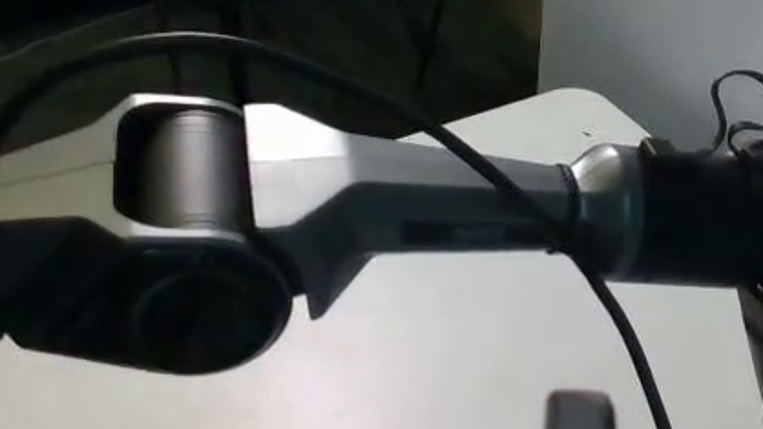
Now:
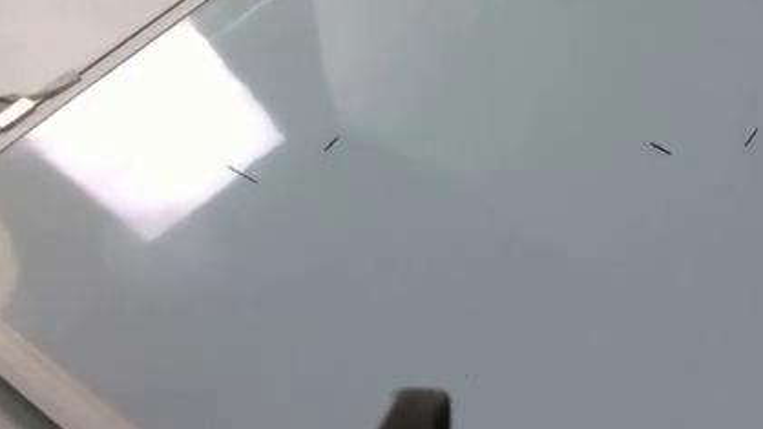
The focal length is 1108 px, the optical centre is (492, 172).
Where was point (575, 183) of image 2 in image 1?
out of view
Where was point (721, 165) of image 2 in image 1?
out of view
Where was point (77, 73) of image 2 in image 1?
out of view
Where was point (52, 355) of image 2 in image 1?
out of view
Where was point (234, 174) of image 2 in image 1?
out of view
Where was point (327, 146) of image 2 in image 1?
out of view
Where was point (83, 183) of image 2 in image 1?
out of view
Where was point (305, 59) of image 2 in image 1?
out of view
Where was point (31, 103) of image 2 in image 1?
out of view
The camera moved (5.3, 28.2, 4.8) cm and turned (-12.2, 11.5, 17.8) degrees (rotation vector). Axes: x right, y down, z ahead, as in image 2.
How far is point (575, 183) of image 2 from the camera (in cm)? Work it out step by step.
Same point in image 1: out of view, so can't triangulate
Depth ≈ 49.0 cm
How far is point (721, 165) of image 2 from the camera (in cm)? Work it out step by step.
Same point in image 1: out of view, so can't triangulate
Depth ≈ 49.3 cm
